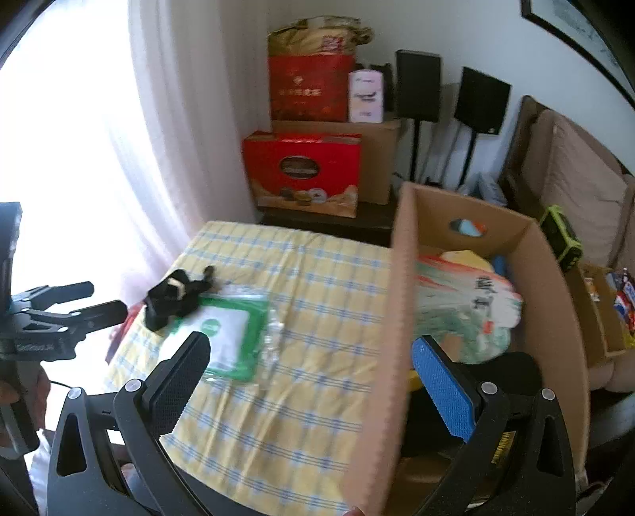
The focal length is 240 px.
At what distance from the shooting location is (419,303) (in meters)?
0.30

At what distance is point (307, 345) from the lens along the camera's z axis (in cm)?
28.9

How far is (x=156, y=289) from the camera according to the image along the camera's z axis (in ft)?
1.07

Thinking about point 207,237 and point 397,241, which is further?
point 207,237

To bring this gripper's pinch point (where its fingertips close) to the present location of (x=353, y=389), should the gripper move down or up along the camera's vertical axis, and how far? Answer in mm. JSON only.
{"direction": "down", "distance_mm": 105}

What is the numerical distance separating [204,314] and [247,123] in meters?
0.56

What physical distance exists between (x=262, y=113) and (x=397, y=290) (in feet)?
2.13

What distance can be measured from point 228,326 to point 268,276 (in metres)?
0.10

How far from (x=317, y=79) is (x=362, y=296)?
579 mm

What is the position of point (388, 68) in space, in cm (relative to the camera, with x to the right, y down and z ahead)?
(28.4, -71.7, 65.6)

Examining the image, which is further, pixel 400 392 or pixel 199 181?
pixel 199 181

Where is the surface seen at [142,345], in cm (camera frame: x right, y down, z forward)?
(-25.3, 12.3, 28.8)

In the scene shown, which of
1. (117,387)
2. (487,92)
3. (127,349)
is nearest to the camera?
(117,387)

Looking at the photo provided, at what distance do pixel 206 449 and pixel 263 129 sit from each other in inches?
30.05

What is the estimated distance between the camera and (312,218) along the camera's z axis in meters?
0.73

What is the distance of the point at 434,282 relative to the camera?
0.32 meters

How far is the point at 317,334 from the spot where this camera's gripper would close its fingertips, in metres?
0.18

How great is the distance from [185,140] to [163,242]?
22.7cm

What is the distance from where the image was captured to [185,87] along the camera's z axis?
0.32 meters

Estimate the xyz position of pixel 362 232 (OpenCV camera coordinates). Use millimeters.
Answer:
(151, -92, 713)

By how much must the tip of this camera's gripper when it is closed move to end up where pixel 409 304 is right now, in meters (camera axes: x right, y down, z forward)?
(0.080, -0.003, 0.060)

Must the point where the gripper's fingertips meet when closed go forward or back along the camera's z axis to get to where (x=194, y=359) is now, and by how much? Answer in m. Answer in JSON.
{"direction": "back", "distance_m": 0.043}

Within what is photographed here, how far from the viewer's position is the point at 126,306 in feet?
0.50

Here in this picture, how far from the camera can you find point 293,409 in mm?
236

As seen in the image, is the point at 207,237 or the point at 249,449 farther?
the point at 207,237

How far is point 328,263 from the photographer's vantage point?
374 mm

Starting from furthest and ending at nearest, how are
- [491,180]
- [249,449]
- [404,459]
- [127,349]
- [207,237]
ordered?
[491,180], [207,237], [127,349], [249,449], [404,459]
